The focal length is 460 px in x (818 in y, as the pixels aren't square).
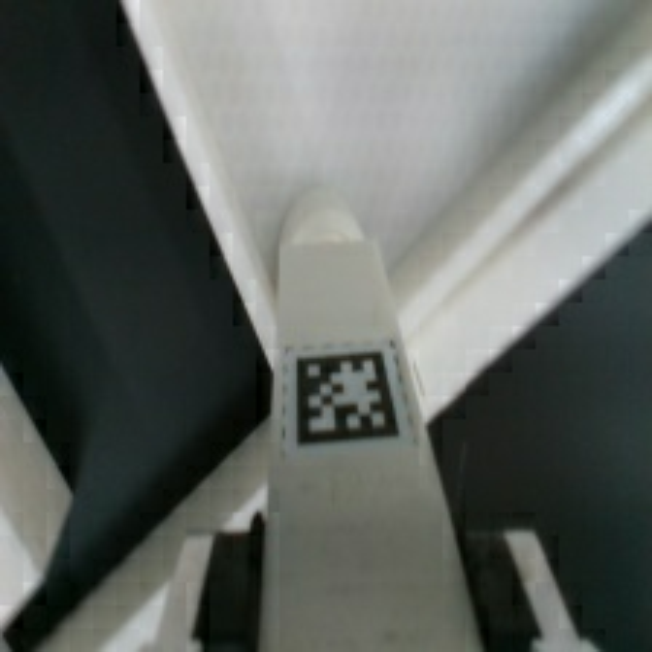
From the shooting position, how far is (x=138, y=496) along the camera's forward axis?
0.20 meters

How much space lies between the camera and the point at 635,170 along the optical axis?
16.8cm

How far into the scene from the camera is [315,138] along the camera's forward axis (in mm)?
176

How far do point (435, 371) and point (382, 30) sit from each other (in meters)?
0.07

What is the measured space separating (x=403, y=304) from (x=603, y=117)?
3.16 inches

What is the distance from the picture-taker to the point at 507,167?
0.18m

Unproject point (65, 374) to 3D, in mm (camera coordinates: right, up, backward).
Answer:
(-105, -12, -183)

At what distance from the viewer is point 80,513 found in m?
0.20

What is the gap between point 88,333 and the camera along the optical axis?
0.595 feet

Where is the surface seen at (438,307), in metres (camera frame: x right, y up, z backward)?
(0.039, 0.003, -0.169)

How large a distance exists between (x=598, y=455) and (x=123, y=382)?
0.719 feet

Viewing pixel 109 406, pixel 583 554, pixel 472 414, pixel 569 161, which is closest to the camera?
pixel 569 161

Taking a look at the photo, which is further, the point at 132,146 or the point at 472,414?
the point at 472,414

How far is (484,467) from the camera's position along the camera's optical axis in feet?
0.71

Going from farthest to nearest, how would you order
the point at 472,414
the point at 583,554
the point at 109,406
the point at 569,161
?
1. the point at 583,554
2. the point at 472,414
3. the point at 109,406
4. the point at 569,161

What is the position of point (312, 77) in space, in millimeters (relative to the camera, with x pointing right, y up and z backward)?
(-7, 51, -172)

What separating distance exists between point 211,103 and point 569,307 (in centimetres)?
16.1

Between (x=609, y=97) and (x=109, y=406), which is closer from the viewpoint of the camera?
(x=609, y=97)

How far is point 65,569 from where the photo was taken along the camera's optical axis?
0.20 metres

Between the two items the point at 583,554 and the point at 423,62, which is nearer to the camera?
the point at 423,62

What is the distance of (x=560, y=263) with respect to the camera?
171 mm

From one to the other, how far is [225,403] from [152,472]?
0.04 metres

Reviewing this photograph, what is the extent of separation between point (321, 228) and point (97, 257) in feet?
0.29
